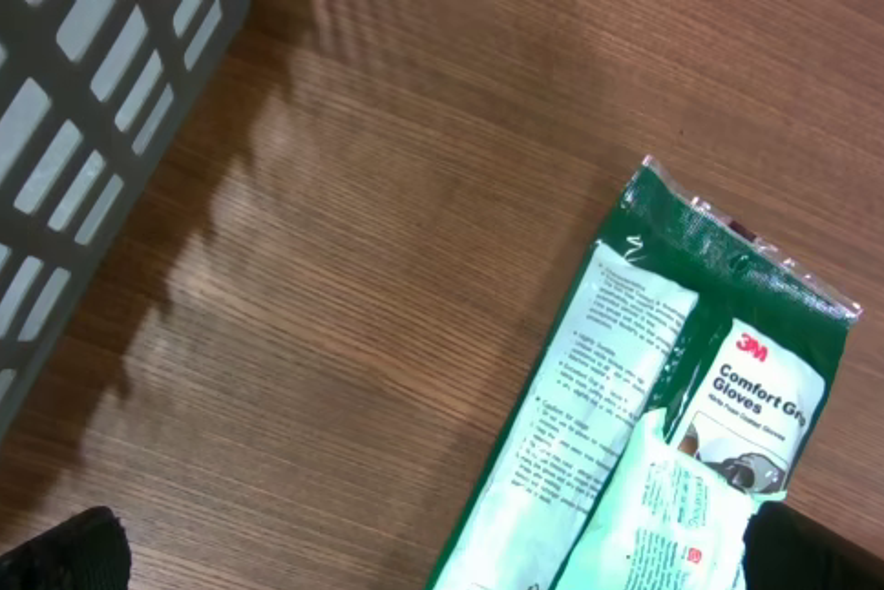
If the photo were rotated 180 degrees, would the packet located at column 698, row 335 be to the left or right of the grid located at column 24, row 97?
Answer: Left
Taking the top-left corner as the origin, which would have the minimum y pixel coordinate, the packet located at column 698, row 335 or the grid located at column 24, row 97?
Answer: The grid
